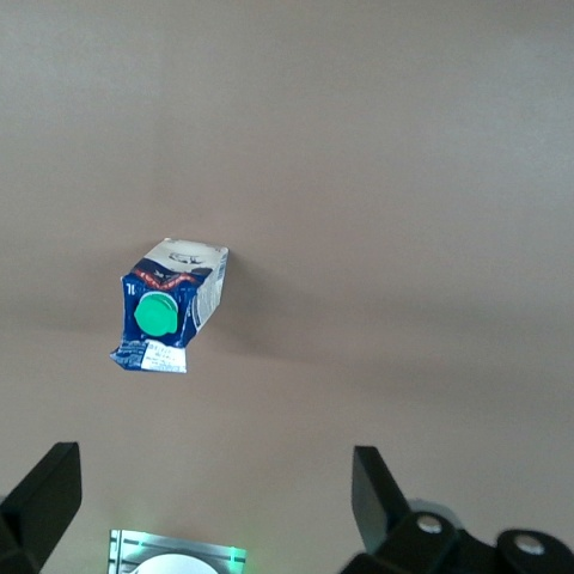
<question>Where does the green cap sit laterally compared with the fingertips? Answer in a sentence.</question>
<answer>The lateral shift required before the jaws line up with the green cap is 5.9 cm to the left.</answer>
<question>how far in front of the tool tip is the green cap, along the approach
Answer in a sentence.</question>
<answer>Measured along the approach axis, the fingertips are short of the green cap by 19.1 cm.</answer>
